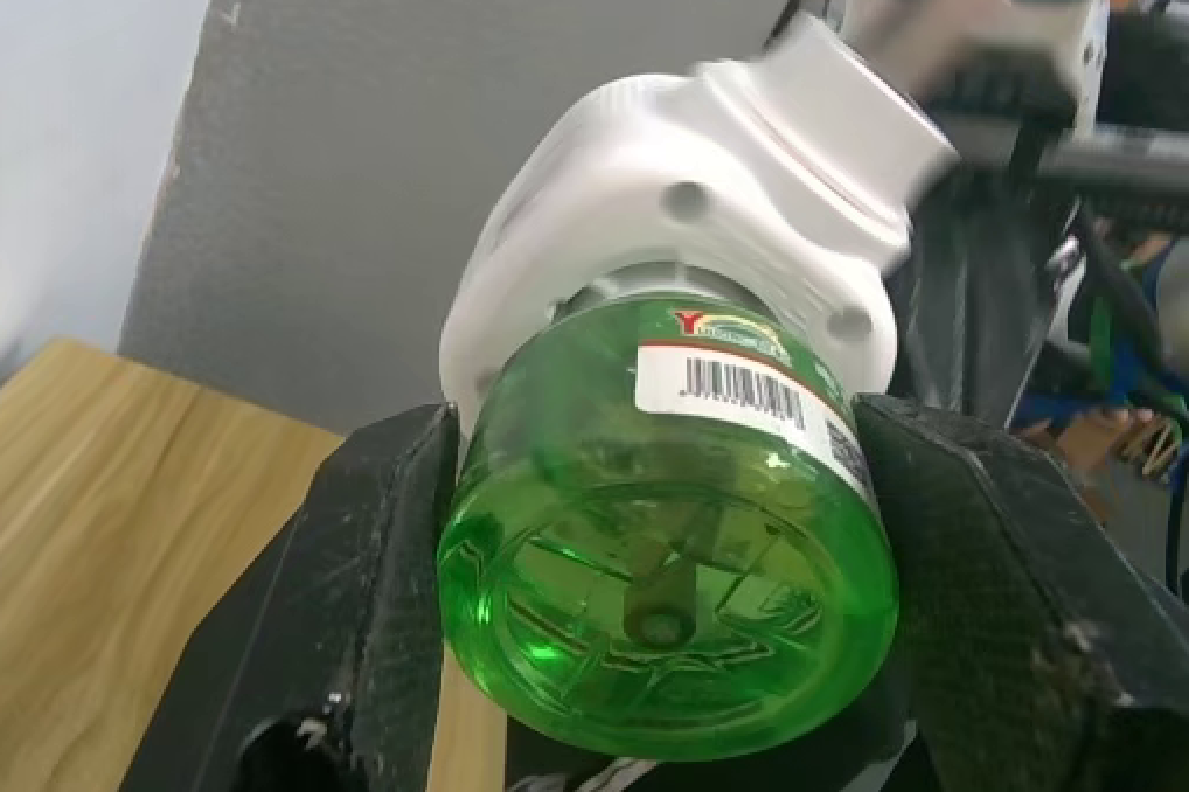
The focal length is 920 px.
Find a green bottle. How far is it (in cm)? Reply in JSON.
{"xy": [666, 564], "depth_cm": 8.4}
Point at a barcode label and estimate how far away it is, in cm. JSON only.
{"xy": [683, 377], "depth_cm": 8.5}
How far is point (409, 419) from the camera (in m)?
0.09
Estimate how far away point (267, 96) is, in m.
0.70
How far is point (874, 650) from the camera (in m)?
0.09
